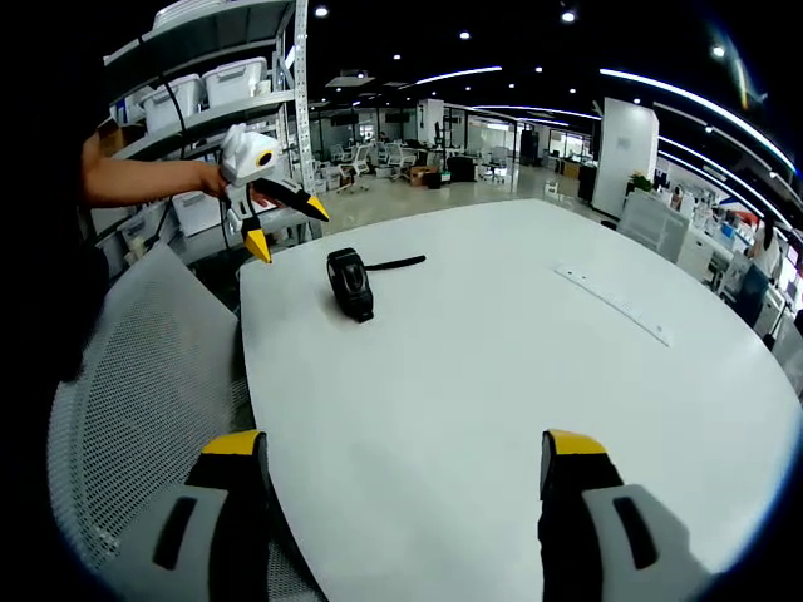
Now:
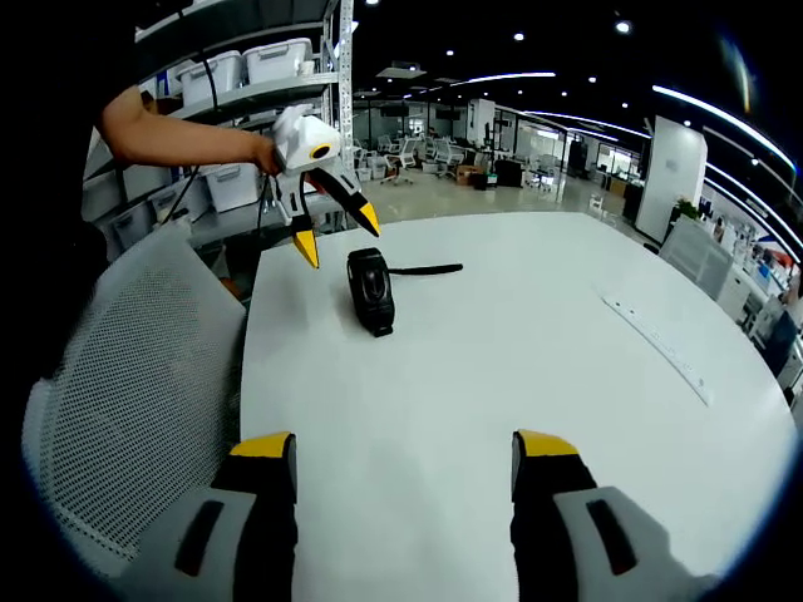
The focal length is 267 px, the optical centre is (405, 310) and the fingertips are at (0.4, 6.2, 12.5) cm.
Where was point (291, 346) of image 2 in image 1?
[285, 343]
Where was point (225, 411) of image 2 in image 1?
[236, 410]
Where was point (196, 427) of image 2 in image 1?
[211, 427]
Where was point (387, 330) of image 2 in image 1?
[369, 315]
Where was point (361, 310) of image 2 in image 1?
[344, 301]
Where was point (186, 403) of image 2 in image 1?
[199, 405]
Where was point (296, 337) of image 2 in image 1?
[288, 334]
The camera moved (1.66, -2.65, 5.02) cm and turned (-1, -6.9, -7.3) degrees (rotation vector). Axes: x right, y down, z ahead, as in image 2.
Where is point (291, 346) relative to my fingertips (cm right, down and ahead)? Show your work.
In image 1: (285, 343)
Lens distortion: small
With the camera's turn undone = (285, 343) rotated by (1, 6.9, 7.3) degrees = (319, 324)
Parallax in x = 319 - 291 = 28 px
Pixels from centre = 319 - 405 = -86 px
Depth = (focal length × move right - pixels from centre × move ahead) / parallax = (267 × 1.66 - (-86) × 5.02) / 28 = (443.22 - (-431.72)) / 28 = 874.94 / 28 = 31.2 cm
Right of the camera ≈ -14.3 cm
Down from the camera ≈ 4.5 cm
From the fingertips = (right, down, depth) - fingertips = (-14.3, 4.5, 31.2) - (0.4, 6.2, 12.5) = (-14.7, -1.7, 18.7) cm
Would the fingertips close on that exact spot? no
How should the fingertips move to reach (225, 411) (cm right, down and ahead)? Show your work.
In image 1: (236, 410)
Lens distortion: too large to triangulate
Depth by eye ≈ 24.6 cm
Right of the camera ≈ -21.2 cm
Down from the camera ≈ 11.9 cm
From the fingertips = (right, down, depth) - fingertips = (-21.2, 11.9, 24.6) - (0.4, 6.2, 12.5) = (-21.6, 5.7, 12.1) cm
Would the fingertips close on that exact spot? no
